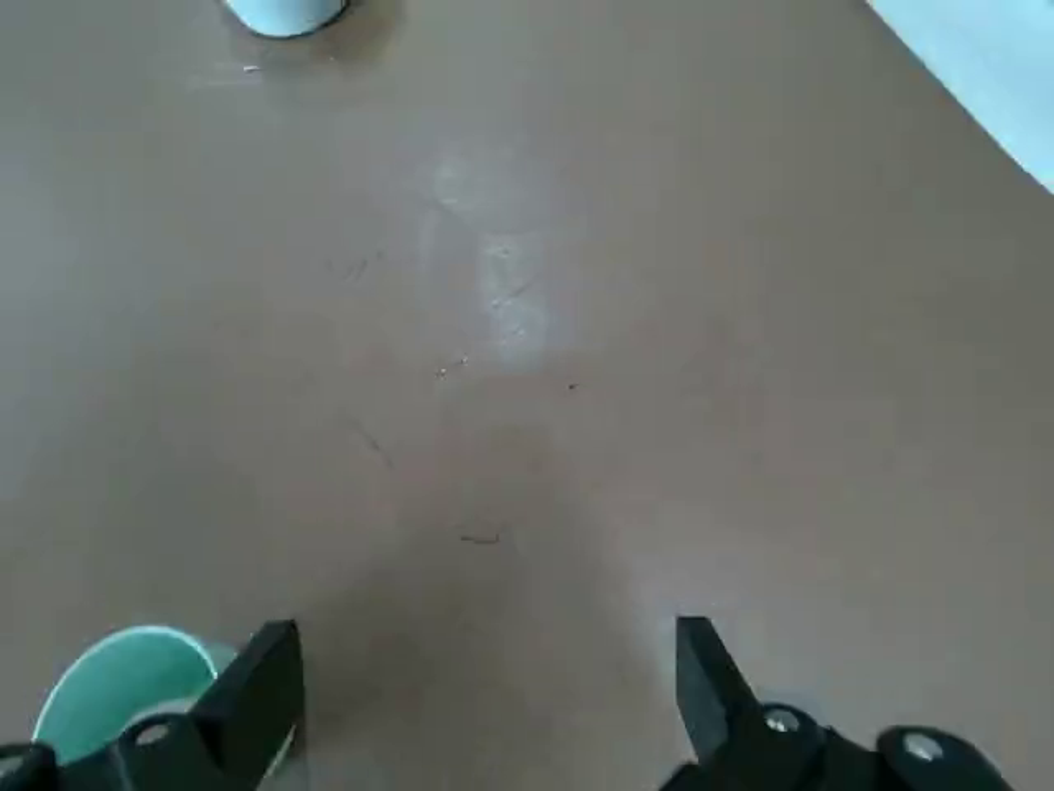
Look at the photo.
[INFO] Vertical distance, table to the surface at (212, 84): 0.00 meters
